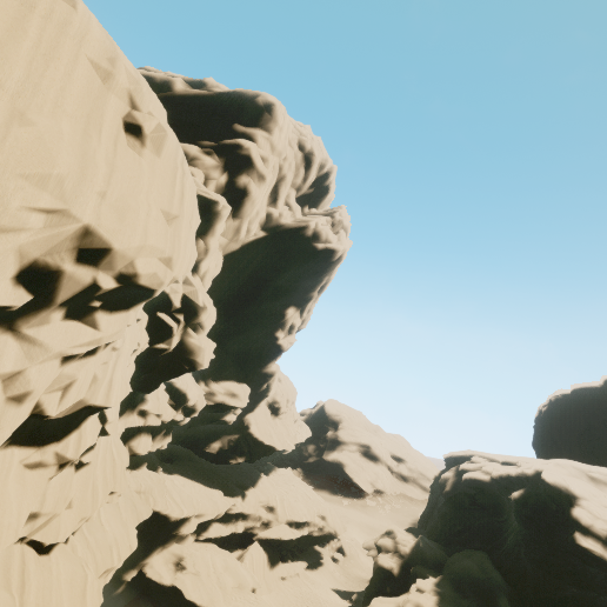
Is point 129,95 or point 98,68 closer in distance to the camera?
point 98,68

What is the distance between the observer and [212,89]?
100 feet

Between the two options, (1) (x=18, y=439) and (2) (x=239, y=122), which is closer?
(1) (x=18, y=439)

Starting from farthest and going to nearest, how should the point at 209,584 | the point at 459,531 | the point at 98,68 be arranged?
1. the point at 459,531
2. the point at 209,584
3. the point at 98,68

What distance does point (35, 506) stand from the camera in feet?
37.5

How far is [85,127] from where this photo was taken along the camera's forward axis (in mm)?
9814

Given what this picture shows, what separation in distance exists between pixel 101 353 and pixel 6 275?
3.74 m

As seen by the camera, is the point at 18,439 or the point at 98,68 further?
the point at 98,68

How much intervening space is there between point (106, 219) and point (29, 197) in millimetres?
1813

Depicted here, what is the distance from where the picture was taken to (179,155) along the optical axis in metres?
14.2

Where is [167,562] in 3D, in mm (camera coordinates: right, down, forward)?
(-10731, 20452, 29837)

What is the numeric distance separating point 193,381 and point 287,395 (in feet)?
76.7

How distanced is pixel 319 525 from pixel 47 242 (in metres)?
51.1

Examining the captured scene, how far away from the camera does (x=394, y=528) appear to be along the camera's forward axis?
3984cm

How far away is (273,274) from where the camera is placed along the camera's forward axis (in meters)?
37.9

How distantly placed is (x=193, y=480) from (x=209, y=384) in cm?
1162

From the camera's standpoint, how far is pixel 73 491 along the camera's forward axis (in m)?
13.2

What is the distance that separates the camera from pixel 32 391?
337 inches

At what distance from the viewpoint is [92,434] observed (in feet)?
39.5

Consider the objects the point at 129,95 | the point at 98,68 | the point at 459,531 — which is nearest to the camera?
the point at 98,68

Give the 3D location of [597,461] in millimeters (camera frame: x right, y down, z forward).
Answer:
(36320, 19543, 46278)

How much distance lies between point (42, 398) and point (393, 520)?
83328 mm

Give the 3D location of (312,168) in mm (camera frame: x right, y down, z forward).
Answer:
(904, -13922, 38794)
